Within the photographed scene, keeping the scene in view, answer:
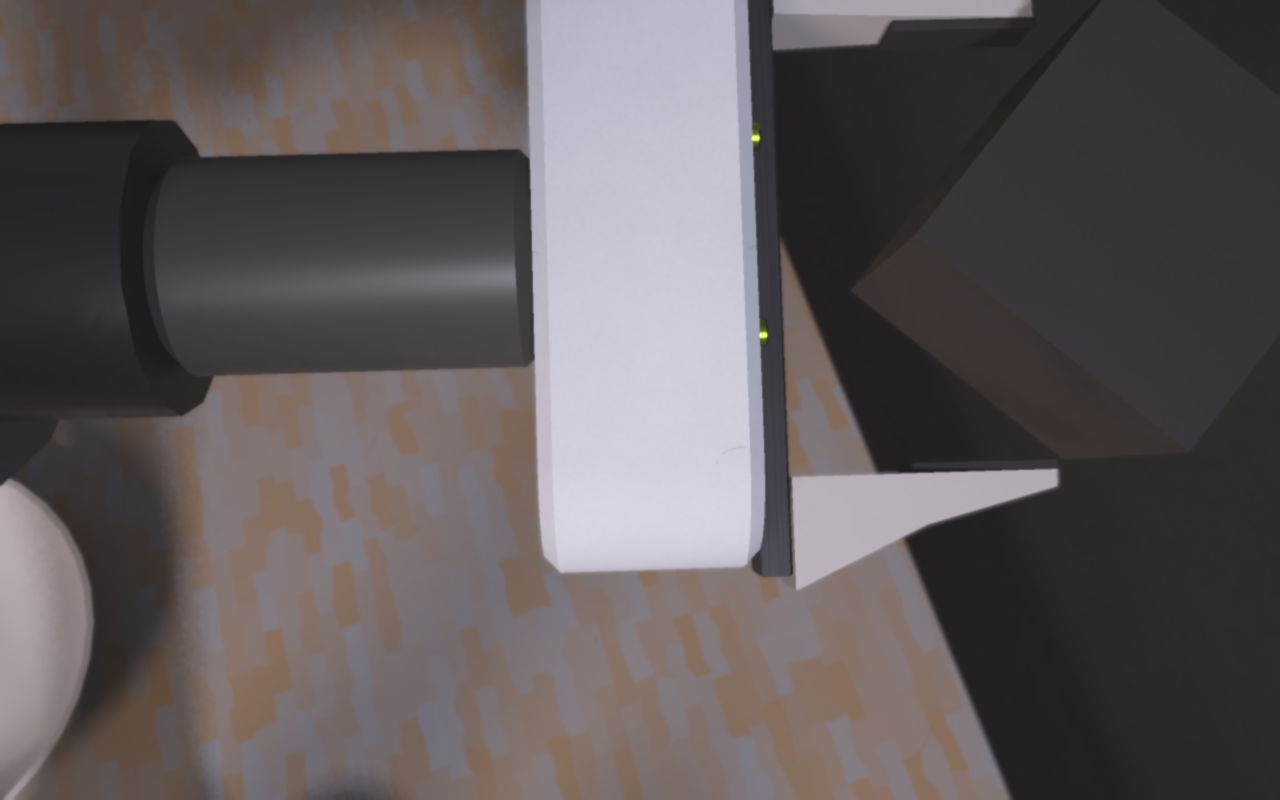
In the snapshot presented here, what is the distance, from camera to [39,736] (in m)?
0.527

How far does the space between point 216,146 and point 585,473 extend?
1.831 feet

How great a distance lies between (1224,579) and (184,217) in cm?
42.6

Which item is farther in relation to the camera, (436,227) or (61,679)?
(61,679)

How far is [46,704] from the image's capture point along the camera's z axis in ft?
1.768

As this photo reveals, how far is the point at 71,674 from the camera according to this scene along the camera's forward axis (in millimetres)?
534

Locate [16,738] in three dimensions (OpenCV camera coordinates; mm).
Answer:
(-273, 148, 537)

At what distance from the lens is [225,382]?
0.624 m

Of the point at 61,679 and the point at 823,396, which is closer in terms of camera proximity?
the point at 61,679

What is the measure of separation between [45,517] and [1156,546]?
1.606ft

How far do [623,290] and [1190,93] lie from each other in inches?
3.89

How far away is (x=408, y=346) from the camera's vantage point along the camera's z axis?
0.705 feet

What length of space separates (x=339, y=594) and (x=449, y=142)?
264 millimetres

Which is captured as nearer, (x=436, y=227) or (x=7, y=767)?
(x=436, y=227)

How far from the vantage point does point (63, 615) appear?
1.815 ft

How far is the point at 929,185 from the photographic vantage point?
664mm

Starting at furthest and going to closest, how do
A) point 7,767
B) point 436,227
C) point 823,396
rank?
point 823,396 > point 7,767 > point 436,227

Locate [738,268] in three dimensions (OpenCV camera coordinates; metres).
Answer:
(0.016, -0.022, 0.204)

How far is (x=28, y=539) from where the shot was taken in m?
0.564

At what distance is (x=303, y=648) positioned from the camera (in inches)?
22.26

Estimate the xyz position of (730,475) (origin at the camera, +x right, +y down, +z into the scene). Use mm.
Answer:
(15, 12, 202)

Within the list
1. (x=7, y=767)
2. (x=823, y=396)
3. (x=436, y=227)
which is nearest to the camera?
(x=436, y=227)

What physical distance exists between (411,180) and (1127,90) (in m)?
0.120
